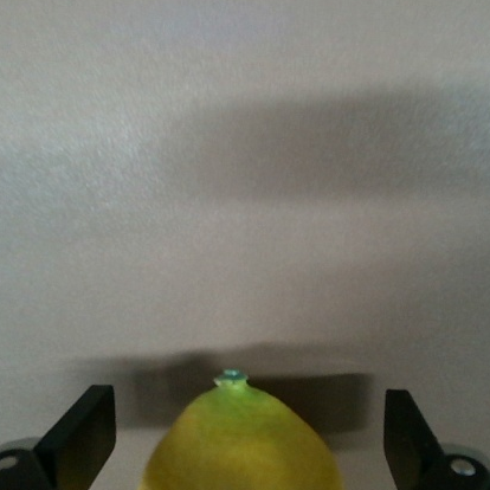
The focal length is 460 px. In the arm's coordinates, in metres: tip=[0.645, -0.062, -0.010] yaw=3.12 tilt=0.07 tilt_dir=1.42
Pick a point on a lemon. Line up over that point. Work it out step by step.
Lemon: pixel (237, 455)
Going straight down, the gripper lands at: (250, 411)
Error right in the image ≈ 0.000 m
Error up in the image ≈ 0.011 m (as if seen from straight overhead; perspective puts the point's pixel below the landing spot)
Image right, in the arm's axes = (cos(yaw), sin(yaw)) = (cos(3.12), sin(3.12)) = (-1.000, 0.022)
Image up, in the arm's axes = (-sin(yaw), cos(yaw)) = (-0.022, -1.000)
Move = error right × image right + error up × image up = 0.000 × (-1.000, 0.022) + 0.011 × (-0.022, -1.000) = (0.000, -0.011) m
Goal = tip + move = (0.645, -0.062) + (0.000, -0.011) = (0.645, -0.073) m
Distance to move = √(0.000² + (-0.011)²) = 0.011 m
Lined up already (within 0.02 m)? 0.011 < 0.02, so yes
